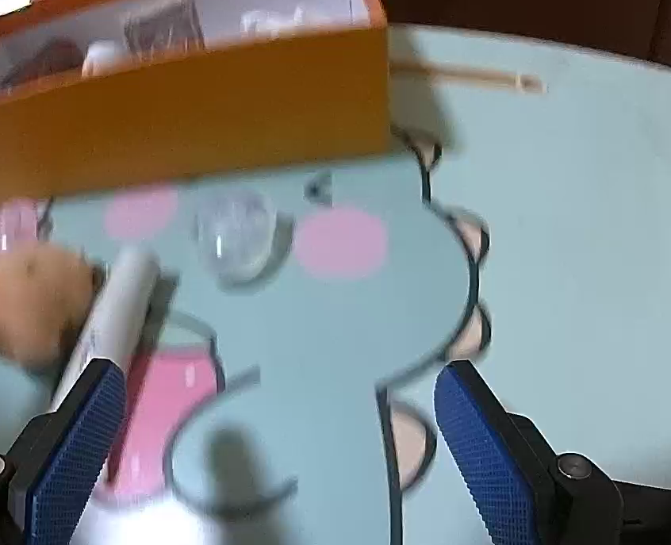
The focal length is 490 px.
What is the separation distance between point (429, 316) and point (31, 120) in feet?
0.595

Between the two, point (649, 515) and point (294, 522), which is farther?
point (294, 522)

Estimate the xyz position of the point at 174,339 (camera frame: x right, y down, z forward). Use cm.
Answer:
(-5.7, 2.5, 16.7)

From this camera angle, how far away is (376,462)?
13.9cm

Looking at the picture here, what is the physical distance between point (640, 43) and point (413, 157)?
0.725 meters

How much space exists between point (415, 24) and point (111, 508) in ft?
2.700

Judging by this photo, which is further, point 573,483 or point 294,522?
point 294,522

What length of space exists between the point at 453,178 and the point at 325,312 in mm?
83

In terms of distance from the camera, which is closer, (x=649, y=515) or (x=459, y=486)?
(x=649, y=515)

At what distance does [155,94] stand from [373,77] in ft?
0.273

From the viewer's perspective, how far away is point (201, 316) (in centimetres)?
17.2

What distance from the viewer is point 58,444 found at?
0.242 feet

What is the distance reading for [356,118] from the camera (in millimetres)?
187

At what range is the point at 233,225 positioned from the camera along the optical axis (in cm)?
19.1

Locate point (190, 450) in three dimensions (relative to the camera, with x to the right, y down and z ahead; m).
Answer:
(-0.045, 0.057, 0.143)

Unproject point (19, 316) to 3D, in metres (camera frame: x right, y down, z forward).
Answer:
(-0.107, 0.017, 0.141)

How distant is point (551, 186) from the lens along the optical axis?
0.196 m

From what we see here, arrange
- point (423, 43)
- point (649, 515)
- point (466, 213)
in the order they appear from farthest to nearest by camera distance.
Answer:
1. point (423, 43)
2. point (466, 213)
3. point (649, 515)

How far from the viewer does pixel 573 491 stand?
70mm

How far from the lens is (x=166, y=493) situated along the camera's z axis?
0.444ft

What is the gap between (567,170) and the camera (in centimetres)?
20.0

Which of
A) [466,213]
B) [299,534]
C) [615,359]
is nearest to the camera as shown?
[299,534]
